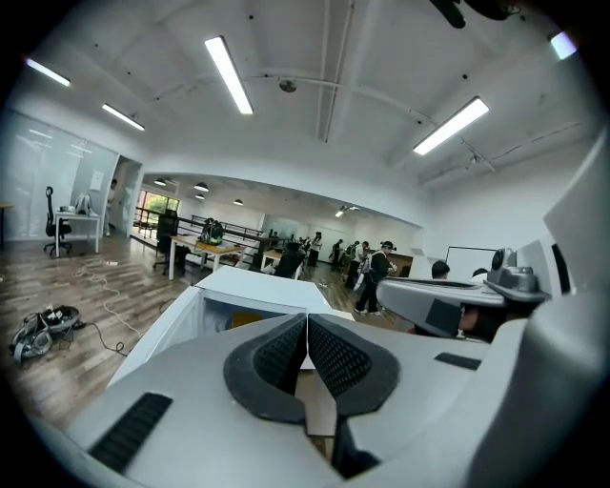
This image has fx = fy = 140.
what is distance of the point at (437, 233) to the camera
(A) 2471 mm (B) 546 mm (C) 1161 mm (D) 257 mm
(A)
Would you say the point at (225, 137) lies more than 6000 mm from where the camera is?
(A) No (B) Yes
(A)
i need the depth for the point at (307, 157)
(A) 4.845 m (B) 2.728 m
(B)
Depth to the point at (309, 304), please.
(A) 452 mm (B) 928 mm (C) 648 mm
(A)
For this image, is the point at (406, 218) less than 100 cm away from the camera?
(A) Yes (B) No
(B)
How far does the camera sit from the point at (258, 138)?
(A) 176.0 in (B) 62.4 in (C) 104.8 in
(C)
